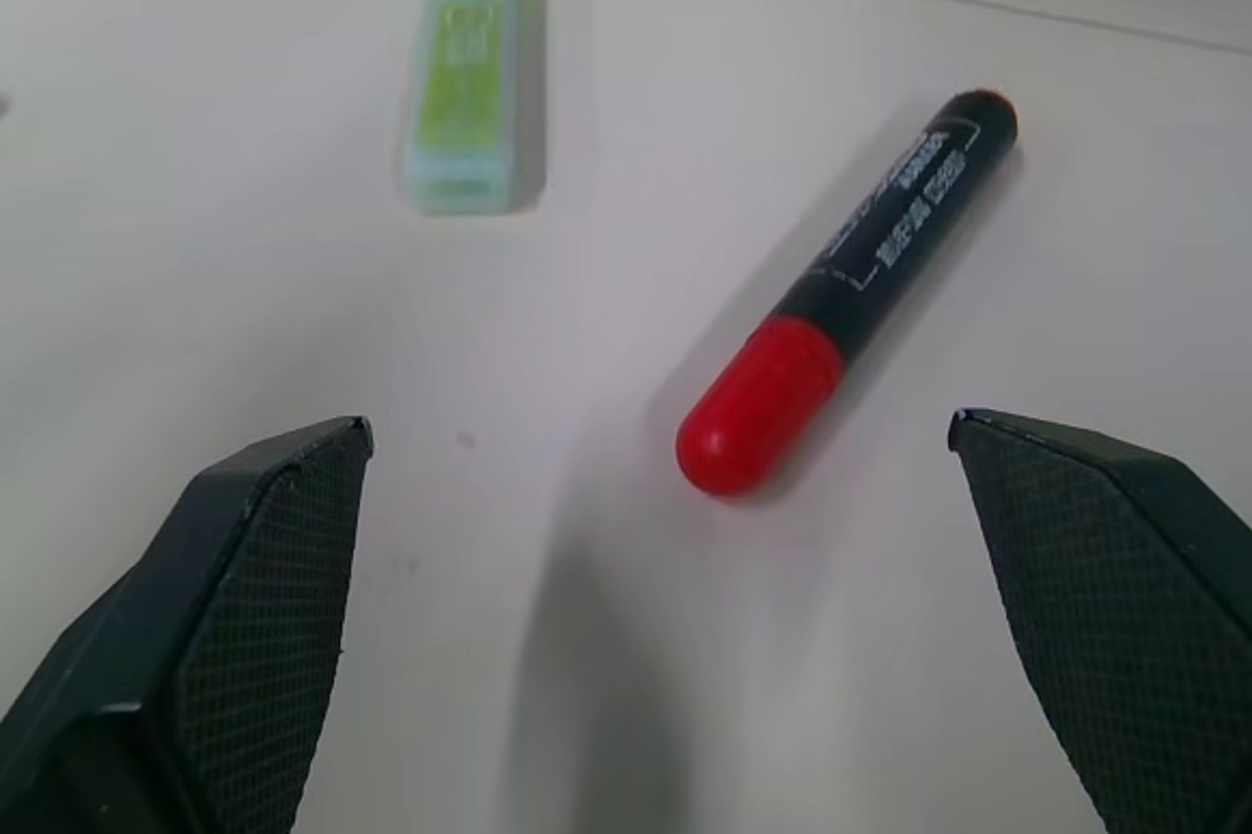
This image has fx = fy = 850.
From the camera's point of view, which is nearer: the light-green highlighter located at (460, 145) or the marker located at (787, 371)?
marker
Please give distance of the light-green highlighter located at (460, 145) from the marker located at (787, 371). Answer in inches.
3.6
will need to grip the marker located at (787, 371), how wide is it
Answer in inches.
0.7
